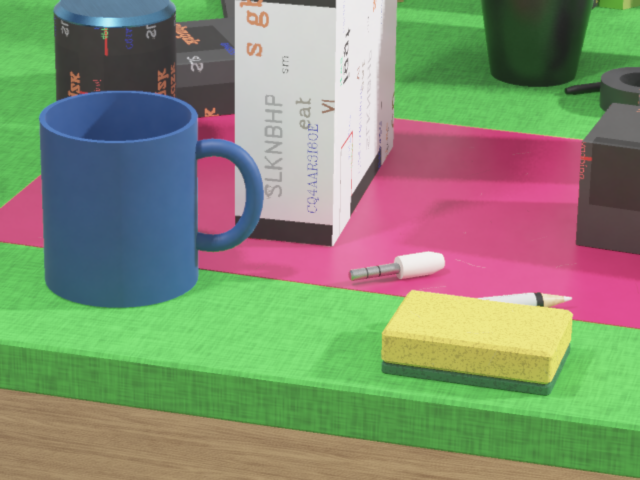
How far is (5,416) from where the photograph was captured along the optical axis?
2783 millimetres

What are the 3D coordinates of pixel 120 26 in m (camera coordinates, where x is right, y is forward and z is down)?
(-0.118, 1.399, -0.127)

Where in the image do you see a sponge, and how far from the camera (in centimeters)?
(477, 342), 118.9 centimeters

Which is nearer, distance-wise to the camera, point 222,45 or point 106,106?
point 106,106

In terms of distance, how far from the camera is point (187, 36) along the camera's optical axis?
160.4 centimetres

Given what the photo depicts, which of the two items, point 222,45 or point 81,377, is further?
point 222,45

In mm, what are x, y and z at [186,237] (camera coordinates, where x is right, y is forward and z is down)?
(-73, 1289, -1)

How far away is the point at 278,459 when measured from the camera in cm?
269.1

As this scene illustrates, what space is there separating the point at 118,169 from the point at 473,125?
37.9 centimetres

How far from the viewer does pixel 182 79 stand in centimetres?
155.3

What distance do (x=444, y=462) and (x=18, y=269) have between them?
1416 millimetres

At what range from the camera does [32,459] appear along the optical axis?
2.68m

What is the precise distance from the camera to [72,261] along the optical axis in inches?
50.29

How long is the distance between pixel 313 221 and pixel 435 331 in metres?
0.18

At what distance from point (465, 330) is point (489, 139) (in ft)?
1.16

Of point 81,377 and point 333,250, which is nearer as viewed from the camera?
point 81,377

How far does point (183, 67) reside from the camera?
5.086 ft

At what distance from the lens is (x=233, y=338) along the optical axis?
1.25 m
